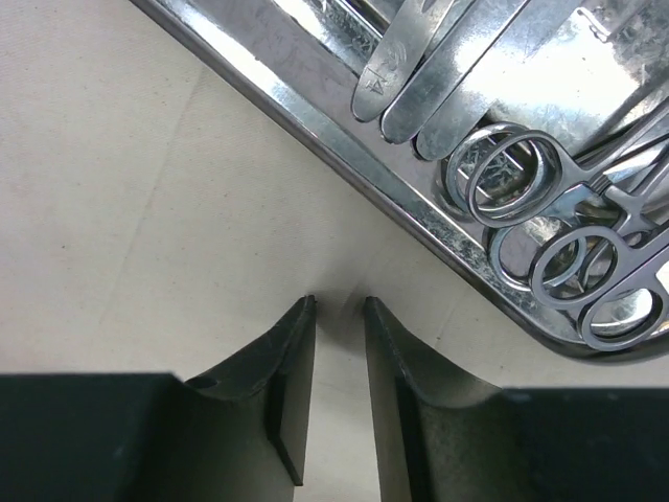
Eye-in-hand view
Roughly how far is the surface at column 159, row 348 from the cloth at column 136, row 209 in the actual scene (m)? approx. 0.063 m
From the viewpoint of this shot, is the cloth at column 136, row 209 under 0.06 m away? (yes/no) no
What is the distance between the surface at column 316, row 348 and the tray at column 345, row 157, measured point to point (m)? approx. 0.073 m
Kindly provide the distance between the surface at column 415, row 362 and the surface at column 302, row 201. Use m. approx. 0.066 m
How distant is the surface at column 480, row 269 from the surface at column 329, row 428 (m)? approx. 0.096 m
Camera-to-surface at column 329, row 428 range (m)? approx. 0.173 m
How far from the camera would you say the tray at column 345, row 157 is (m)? approx. 0.120 m
